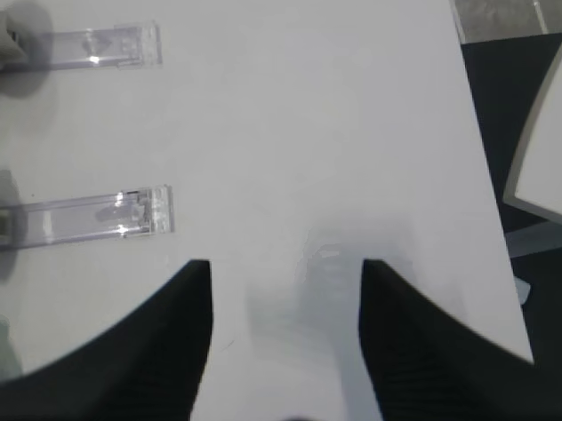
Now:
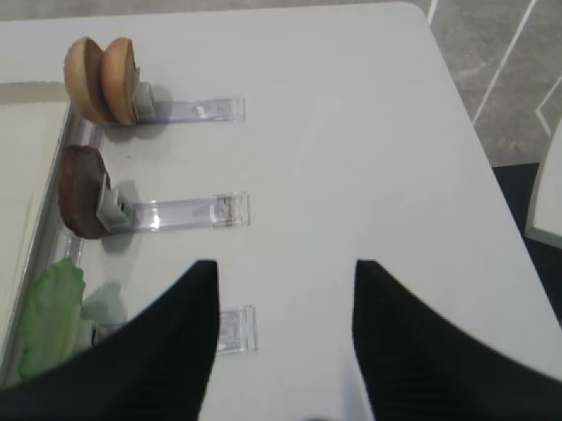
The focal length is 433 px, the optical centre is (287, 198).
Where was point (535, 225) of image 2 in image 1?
[517, 194]
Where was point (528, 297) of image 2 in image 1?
[500, 315]
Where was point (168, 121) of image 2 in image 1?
[49, 67]
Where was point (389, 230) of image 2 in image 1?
[349, 233]
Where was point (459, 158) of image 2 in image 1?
[442, 126]
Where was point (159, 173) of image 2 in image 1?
[43, 155]
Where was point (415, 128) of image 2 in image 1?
[391, 79]
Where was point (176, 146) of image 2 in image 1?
[64, 110]
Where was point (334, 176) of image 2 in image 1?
[284, 156]
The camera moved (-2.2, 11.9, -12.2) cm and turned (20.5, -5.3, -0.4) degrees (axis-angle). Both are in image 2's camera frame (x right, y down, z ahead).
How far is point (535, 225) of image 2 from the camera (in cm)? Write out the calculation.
Same point in image 1: (517, 194)
Lens distortion: small
With the camera's turn undone = (517, 194) rotated by (-20.5, 5.3, 0.4) degrees = (589, 362)
Shift in y = 362 - 225 = 137 px
Pixels from centre = 362 - 198 = 164 px
Depth = (focal length * move down - pixels from centre * move ahead) / shift = (433 * 11.9 - 164 * (-12.2)) / 137 = (5152.7 - (-2000.8)) / 137 = 7153.5 / 137 = 52.2 cm
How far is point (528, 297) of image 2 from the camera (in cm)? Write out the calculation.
Same point in image 1: (500, 315)
Lens distortion: small
With the camera's turn undone = (500, 315) rotated by (-20.5, 5.3, 0.4) degrees = (600, 525)
Shift in y = 525 - 297 = 228 px
Pixels from centre = 525 - 198 = 327 px
Depth = (focal length * move down - pixels from centre * move ahead) / shift = (433 * 11.9 - 327 * (-12.2)) / 228 = (5152.7 - (-3989.4)) / 228 = 9142.1 / 228 = 40.1 cm
